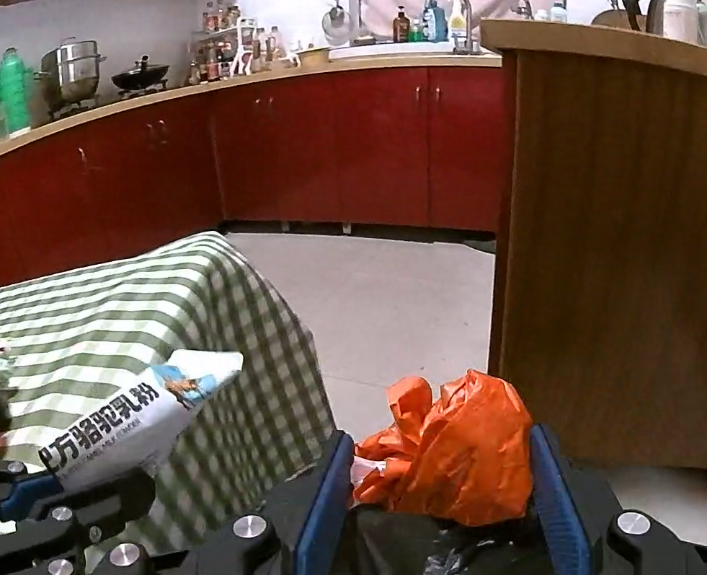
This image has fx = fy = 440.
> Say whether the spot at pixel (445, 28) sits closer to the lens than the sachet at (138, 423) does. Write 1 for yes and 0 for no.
0
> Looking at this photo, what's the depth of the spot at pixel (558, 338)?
0.61 m
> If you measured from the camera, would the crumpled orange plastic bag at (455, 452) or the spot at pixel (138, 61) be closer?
the crumpled orange plastic bag at (455, 452)
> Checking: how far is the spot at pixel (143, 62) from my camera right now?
1.61 m
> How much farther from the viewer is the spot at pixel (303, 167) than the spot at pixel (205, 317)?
1.53 m
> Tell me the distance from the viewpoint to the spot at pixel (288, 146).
1.86 m
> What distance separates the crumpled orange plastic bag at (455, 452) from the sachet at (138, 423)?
0.11 m
